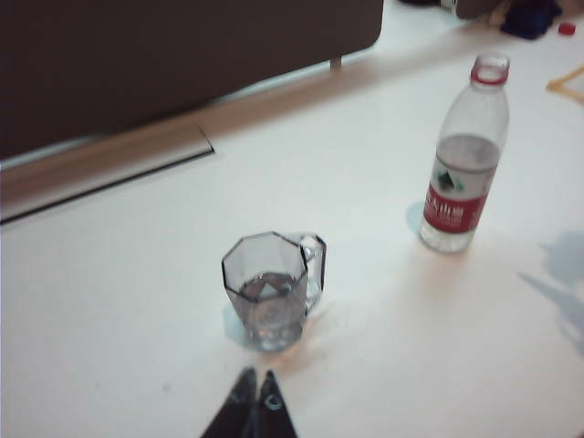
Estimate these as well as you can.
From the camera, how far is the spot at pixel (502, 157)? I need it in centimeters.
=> 63.1 cm.
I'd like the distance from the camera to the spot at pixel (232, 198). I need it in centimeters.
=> 60.0 cm.
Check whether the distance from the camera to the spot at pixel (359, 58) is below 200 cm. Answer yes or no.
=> Yes.
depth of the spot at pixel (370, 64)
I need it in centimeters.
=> 86.2 cm.
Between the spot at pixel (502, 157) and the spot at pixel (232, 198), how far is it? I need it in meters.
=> 0.411 m.
